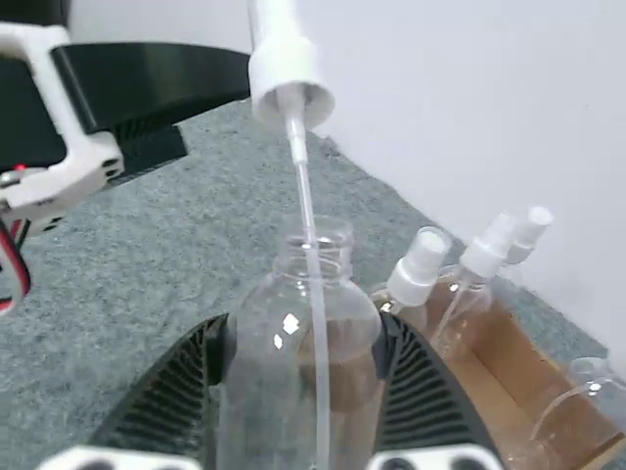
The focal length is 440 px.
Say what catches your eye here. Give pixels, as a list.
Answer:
- clear round plastic bottle (318, 255)

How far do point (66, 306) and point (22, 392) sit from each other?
0.225 ft

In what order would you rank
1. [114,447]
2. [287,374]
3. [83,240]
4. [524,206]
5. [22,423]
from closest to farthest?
[114,447] < [287,374] < [22,423] < [83,240] < [524,206]

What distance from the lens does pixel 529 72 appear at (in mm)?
491

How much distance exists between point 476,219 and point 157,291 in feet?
1.357

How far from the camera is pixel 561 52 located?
1.524 ft

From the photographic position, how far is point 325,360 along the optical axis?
10.9 cm

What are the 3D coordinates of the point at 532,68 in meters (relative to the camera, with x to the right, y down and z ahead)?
(0.232, -0.185, 0.488)

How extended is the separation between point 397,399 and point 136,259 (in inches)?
13.14

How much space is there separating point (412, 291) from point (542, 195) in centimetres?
33.3

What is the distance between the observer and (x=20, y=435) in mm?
249

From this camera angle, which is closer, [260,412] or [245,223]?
[260,412]

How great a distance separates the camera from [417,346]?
0.110m

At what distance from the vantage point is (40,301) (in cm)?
31.8

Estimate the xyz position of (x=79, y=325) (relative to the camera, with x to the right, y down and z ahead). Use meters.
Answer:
(-0.171, 0.063, 0.313)

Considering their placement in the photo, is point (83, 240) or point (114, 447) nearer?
point (114, 447)

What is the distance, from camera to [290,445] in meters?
0.112

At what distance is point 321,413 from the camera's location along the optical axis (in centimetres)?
11.1
